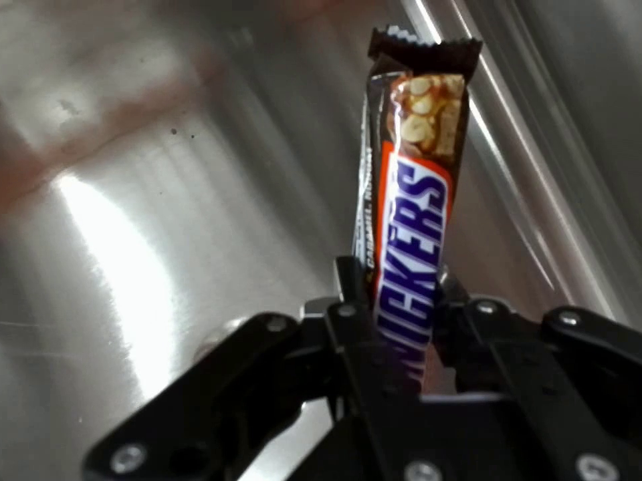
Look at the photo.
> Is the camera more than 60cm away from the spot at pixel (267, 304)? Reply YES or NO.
NO
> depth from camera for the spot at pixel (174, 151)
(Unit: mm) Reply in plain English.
The distance from the camera to the spot at pixel (174, 151) is 259mm.
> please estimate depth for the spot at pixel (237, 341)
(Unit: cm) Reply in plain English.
In this image, the depth of the spot at pixel (237, 341) is roughly 11.3cm.
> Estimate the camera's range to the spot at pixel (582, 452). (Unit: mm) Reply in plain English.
The distance between the lens and the spot at pixel (582, 452) is 75mm.
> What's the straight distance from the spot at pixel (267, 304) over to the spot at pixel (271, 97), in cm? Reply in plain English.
The spot at pixel (267, 304) and the spot at pixel (271, 97) sit about 11.2cm from each other.
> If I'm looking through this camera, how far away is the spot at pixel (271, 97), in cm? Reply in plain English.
Relative to the camera, the spot at pixel (271, 97) sits at a depth of 25.4cm.
